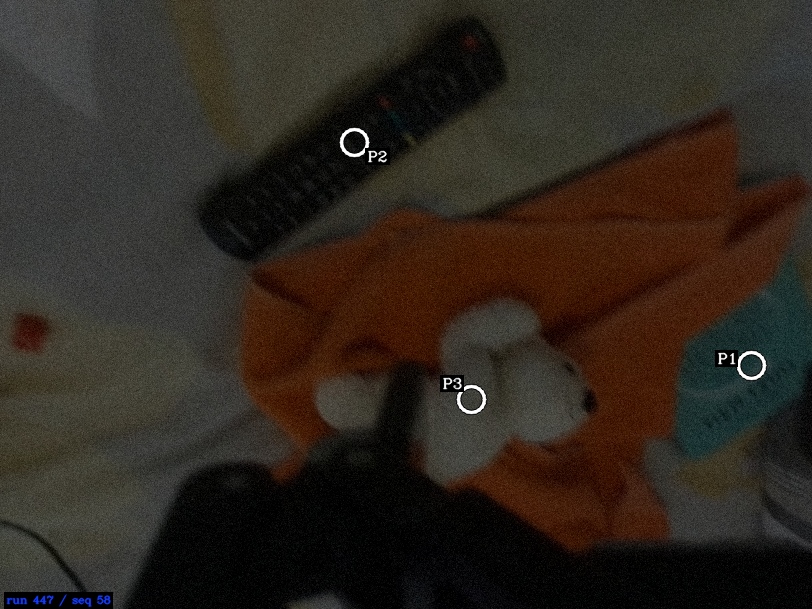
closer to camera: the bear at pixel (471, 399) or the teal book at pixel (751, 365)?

bear

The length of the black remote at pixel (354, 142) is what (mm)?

218

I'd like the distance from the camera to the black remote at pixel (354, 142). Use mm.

440

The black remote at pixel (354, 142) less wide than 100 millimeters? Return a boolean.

true

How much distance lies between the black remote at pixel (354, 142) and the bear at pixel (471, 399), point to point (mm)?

181

